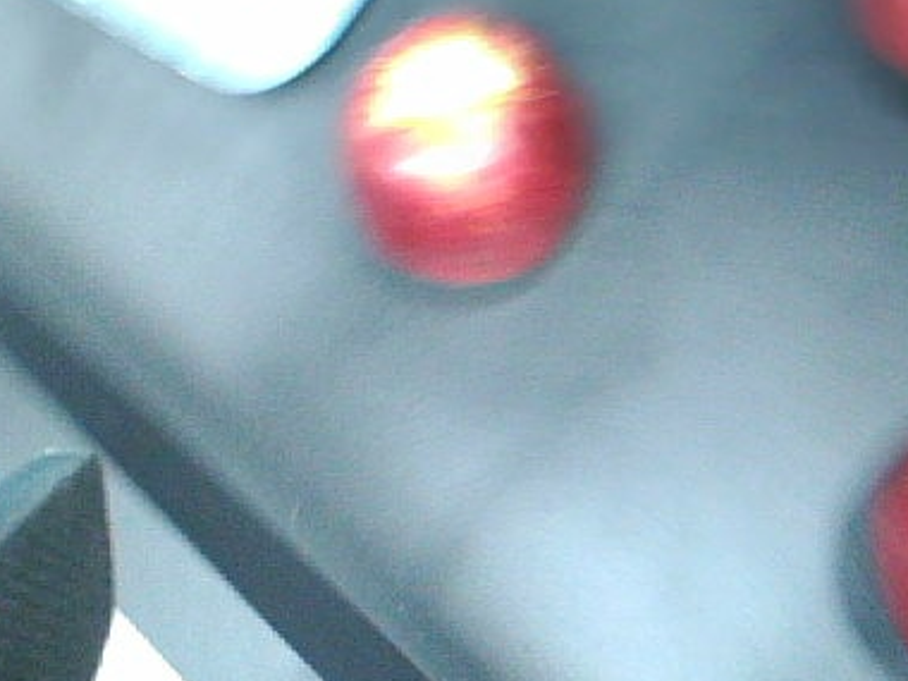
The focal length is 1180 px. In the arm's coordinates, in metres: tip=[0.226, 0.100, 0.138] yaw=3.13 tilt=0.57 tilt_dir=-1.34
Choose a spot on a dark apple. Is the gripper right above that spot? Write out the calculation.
Dark apple: pixel (467, 142)
Where the gripper would land: (652, 492)
Gap right in the picture ≈ -0.045 m
Gap up in the picture ≈ 0.089 m
Picture right, in the arm's axes = (cos(yaw), sin(yaw)) = (cos(3.13), sin(3.13)) = (-1.000, 0.012)
Picture up, in the arm's axes = (-sin(yaw), cos(yaw)) = (-0.012, -1.000)
Move = gap right · picture right + gap up · picture up = -0.045 · (-1.000, 0.012) + 0.089 · (-0.012, -1.000) = (0.044, -0.090) m
New position = tip + move = (0.226, 0.100) + (0.044, -0.090) = (0.270, 0.010) m
Distance to move = √(0.044² + (-0.090)²) = 0.100 m
Lined up (within 0.02 m)? 0.100 ≥ 0.02, so no
